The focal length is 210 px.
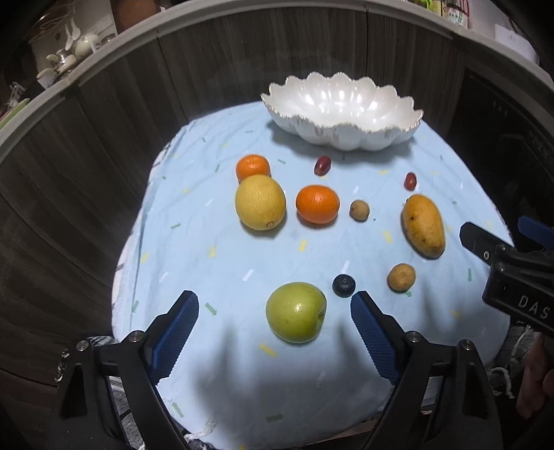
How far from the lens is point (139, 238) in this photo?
0.800ft

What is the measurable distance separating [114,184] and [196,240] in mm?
736

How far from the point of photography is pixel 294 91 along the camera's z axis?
0.371 meters

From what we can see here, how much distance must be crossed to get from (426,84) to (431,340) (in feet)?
2.643

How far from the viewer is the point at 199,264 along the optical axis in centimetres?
21.9

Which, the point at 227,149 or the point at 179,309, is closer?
the point at 179,309

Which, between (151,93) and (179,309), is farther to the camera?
(151,93)

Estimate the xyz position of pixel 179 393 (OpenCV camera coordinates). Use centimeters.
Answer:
(-8.8, 14.6, 14.2)

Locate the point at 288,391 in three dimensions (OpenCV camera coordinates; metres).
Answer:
(0.011, 0.128, 0.141)

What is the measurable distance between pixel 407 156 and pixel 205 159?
33.5 centimetres

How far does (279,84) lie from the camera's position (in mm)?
519

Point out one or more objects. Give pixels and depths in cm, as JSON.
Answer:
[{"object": "scalloped white bowl", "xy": [342, 103], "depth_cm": 38.0}, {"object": "pale blue cloth", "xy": [224, 276], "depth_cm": 20.9}]

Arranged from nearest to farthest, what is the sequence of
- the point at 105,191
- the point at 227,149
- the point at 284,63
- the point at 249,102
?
1. the point at 227,149
2. the point at 284,63
3. the point at 249,102
4. the point at 105,191

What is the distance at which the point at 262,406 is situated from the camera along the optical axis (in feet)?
0.440

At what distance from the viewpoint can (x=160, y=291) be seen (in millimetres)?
203

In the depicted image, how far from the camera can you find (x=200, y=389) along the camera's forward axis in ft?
0.476

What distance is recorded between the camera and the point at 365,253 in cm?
20.4

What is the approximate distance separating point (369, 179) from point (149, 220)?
310mm
